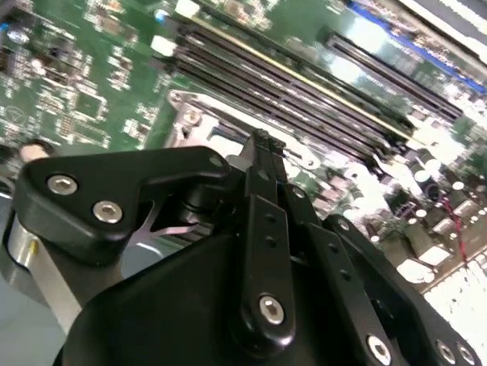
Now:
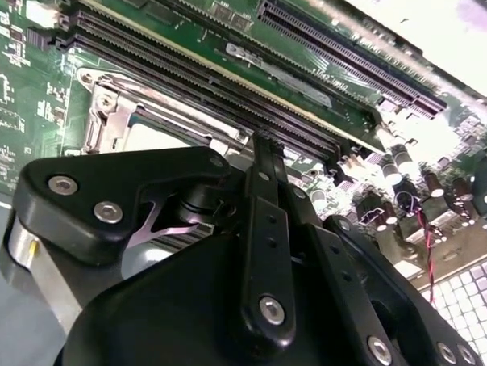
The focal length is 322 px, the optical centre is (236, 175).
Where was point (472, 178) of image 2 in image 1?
[482, 175]
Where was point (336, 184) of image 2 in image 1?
[380, 181]
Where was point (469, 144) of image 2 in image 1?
[479, 144]
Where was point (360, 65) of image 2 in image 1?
[398, 81]
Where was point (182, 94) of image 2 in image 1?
[256, 109]
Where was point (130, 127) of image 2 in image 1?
[208, 139]
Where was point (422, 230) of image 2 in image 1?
[447, 220]
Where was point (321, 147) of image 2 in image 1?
[364, 151]
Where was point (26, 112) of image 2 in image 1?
[113, 130]
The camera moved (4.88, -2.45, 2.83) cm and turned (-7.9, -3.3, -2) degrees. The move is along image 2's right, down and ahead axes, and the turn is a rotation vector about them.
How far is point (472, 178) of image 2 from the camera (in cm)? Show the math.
Same point in image 1: (482, 175)
Lens distortion: small
Without the rotation = (482, 175) rotated by (7.9, 3.3, 2) degrees = (516, 139)
Shift in x = 516 - 472 = 44 px
Pixels from centre = 516 - 236 = 280 px
Depth = (focal length · move right - pixels from centre · move ahead) / shift = (322 · 4.88 - 280 · 2.83) / 44 = (1571.36 - 792.4) / 44 = 778.96 / 44 = 17.7 cm
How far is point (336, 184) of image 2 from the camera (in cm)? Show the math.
Same point in image 1: (380, 181)
Lens distortion: small
Without the rotation = (380, 181) rotated by (7.9, 3.3, 2) degrees = (404, 142)
Shift in x = 404 - 336 = 68 px
Pixels from centre = 404 - 236 = 168 px
Depth = (focal length · move right - pixels from centre · move ahead) / shift = (322 · 4.88 - 168 · 2.83) / 68 = (1571.36 - 475.44) / 68 = 1095.92 / 68 = 16.1 cm
